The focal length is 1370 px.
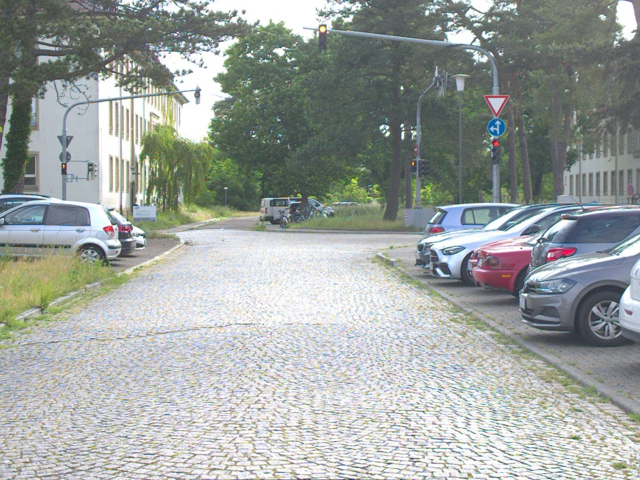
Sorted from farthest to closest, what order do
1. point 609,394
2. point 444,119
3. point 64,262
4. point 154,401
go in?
point 444,119, point 64,262, point 609,394, point 154,401

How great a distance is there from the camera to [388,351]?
14.0 meters

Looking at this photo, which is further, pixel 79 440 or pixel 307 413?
pixel 307 413

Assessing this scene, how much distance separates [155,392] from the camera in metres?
10.8

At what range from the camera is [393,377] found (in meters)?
12.0

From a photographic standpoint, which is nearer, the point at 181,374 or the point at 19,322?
the point at 181,374

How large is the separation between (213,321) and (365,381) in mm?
5794

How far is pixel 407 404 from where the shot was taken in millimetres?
10334

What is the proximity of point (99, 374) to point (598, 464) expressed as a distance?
5.31m

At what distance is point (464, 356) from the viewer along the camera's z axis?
45.6 ft

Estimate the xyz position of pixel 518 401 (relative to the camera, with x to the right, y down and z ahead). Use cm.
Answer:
(155, 125, 1071)

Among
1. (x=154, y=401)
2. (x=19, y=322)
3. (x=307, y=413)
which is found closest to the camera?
(x=307, y=413)

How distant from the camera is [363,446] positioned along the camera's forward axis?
8.62m

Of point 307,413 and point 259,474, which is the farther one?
point 307,413

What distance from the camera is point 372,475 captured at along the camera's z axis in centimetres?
770

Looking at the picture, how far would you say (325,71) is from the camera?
71.9 m

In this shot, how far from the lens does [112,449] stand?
831 cm

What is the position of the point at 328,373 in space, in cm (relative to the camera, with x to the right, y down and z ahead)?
(8, 117, 1212)

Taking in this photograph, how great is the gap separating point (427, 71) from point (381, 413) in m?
59.7

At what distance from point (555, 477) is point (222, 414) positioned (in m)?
2.75

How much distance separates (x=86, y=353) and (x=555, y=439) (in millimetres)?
6064

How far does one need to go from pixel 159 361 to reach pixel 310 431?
4.11m

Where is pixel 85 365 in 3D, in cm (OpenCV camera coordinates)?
(-218, 116, 1271)
